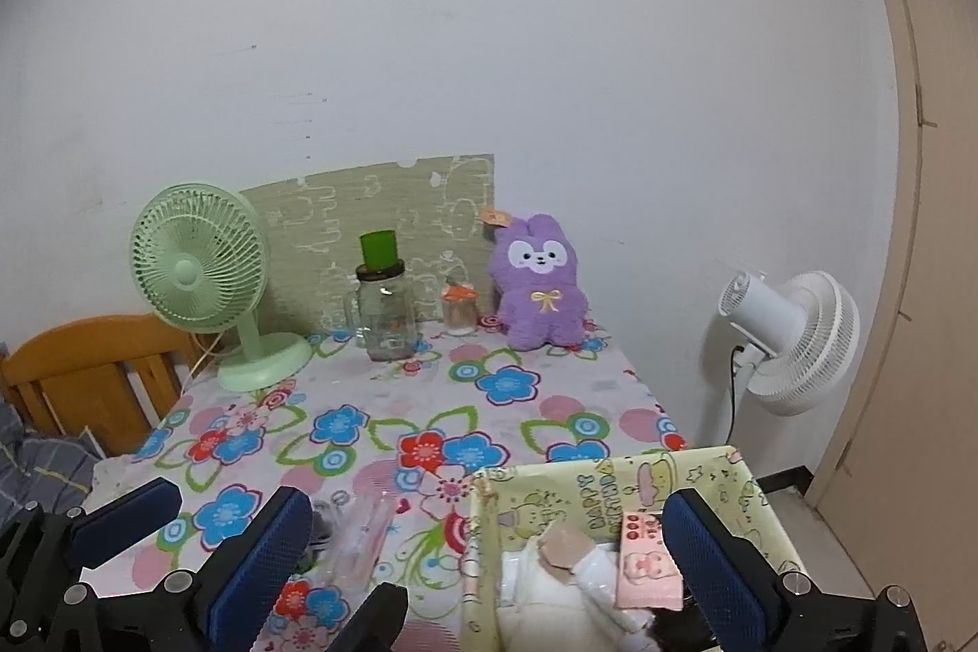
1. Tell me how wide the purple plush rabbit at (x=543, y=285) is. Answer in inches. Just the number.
5.1
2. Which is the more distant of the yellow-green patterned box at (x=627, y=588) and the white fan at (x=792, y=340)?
white fan
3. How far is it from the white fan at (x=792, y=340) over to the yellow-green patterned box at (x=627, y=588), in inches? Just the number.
24.7
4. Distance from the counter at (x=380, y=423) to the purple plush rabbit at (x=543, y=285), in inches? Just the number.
11.9
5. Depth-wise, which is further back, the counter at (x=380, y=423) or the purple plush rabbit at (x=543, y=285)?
purple plush rabbit
